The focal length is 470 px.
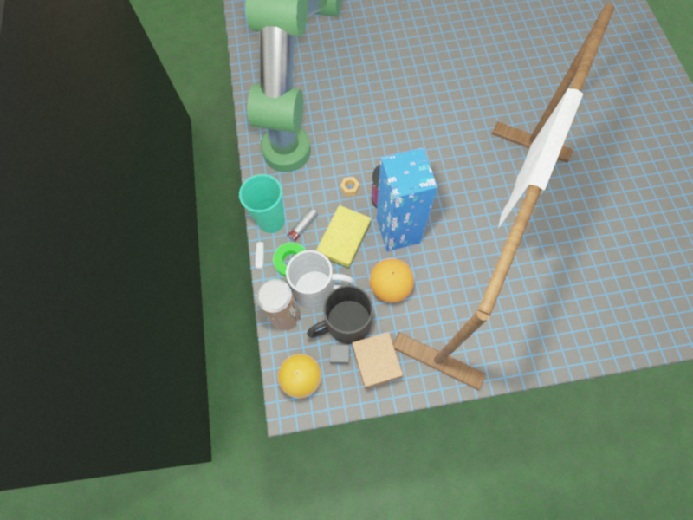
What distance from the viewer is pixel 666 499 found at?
151.9 centimetres

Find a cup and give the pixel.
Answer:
(262, 198)

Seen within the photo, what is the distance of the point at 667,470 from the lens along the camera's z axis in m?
1.55

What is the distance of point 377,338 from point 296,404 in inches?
6.86

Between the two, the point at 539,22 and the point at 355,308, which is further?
the point at 539,22

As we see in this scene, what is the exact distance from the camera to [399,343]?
2.632 ft

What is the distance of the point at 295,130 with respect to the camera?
2.736 feet

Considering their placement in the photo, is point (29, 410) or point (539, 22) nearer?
point (29, 410)

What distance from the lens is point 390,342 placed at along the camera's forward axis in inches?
30.46

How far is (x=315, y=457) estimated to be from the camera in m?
1.59

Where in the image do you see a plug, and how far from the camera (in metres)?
(259, 256), 0.865 metres

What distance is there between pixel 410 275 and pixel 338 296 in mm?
128

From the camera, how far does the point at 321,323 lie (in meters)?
0.75

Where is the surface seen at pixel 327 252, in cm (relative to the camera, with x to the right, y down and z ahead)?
(-3.4, -1.3, 85.1)

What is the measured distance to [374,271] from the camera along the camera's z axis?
0.80m

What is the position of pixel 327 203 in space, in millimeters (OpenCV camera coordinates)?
(-38, -111, 917)

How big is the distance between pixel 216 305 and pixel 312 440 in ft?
2.02

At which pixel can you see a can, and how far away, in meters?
(279, 304), 0.706 meters

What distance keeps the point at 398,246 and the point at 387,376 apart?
0.24 meters

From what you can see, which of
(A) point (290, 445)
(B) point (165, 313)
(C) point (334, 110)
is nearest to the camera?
(C) point (334, 110)

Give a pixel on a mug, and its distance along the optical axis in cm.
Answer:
[312,278], 85.7 cm
